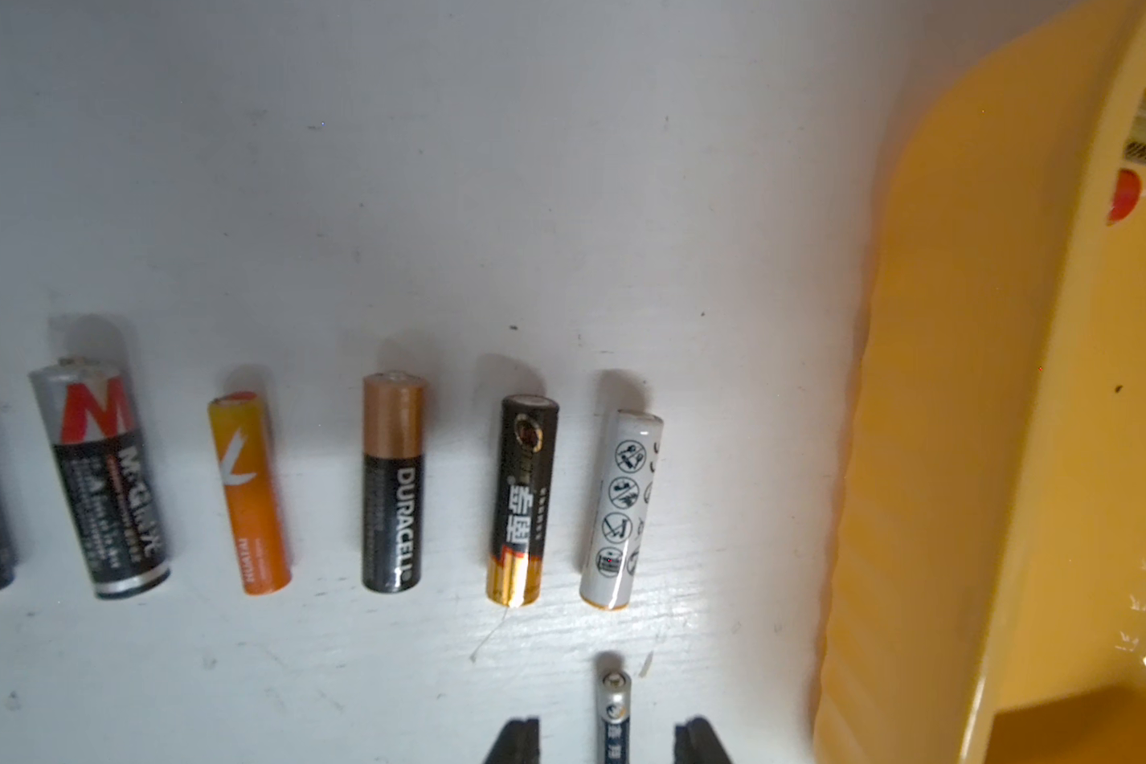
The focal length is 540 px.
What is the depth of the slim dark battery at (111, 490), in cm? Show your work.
Actual size ≈ 4.8 cm
Edge pixels: (72, 359), (141, 591)
Size in pixels = √((141 − 72)² + (591 − 359)²) = 242 px
Depth = focal length × actual size ÷ size in pixels = 540 × 4.8 ÷ 242 = 10.7 cm
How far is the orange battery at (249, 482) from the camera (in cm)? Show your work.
Actual size ≈ 4.4 cm
Edge pixels: (232, 393), (271, 591)
Size in pixels = √((271 − 232)² + (591 − 393)²) = 202 px
Depth = focal length × actual size ÷ size in pixels = 540 × 4.4 ÷ 202 = 11.8 cm
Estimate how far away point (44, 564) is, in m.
0.124
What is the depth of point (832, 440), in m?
0.155
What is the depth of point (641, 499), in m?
0.135
